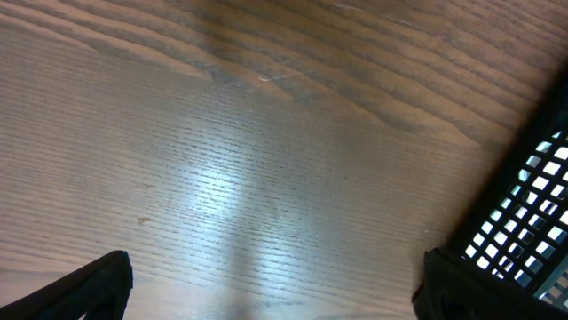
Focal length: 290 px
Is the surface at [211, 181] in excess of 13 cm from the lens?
yep
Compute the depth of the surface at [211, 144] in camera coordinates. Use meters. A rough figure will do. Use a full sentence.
Seen from the camera, the surface at [211, 144] lies at a depth of 0.22 m.
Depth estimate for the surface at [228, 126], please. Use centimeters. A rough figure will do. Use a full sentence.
The camera is separated from the surface at [228, 126] by 21 cm.
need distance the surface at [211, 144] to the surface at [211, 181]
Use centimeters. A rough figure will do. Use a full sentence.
A string stretched from the surface at [211, 144] to the surface at [211, 181] would measure 3 cm.
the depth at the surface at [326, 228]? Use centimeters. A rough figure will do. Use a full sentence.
Along the camera's viewing axis, the surface at [326, 228] is 25 cm out.
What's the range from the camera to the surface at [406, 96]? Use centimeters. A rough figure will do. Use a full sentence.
The depth of the surface at [406, 96] is 22 cm.
